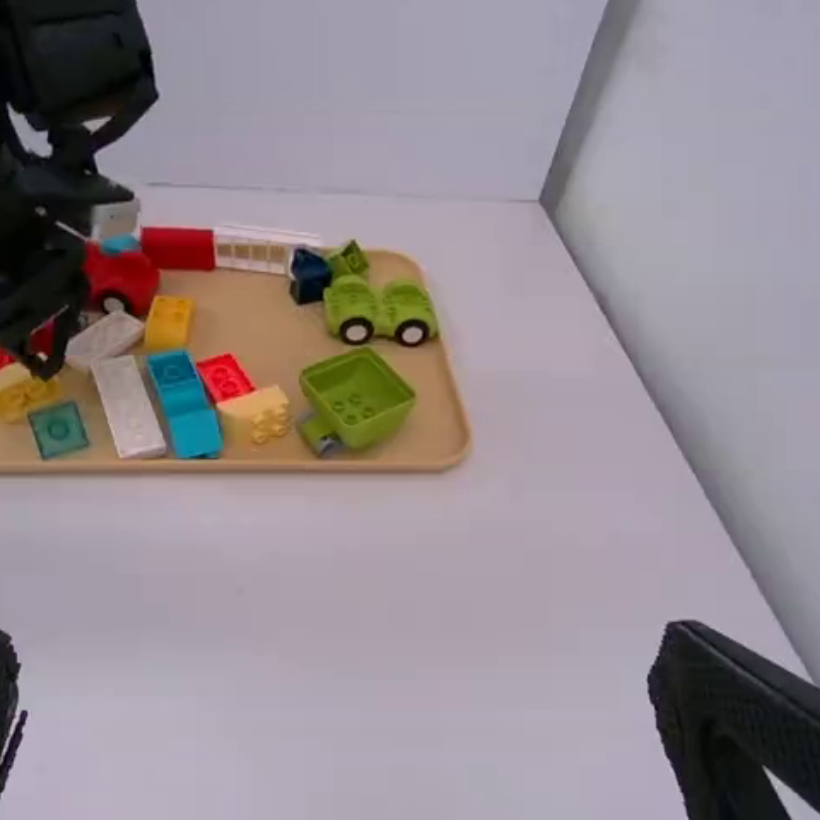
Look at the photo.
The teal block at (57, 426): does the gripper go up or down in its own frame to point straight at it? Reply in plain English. The gripper should go down.
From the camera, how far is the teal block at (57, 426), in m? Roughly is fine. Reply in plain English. It's about 0.46 meters away.
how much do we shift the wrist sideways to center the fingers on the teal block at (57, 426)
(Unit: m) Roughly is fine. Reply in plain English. Around 0.20 meters left.
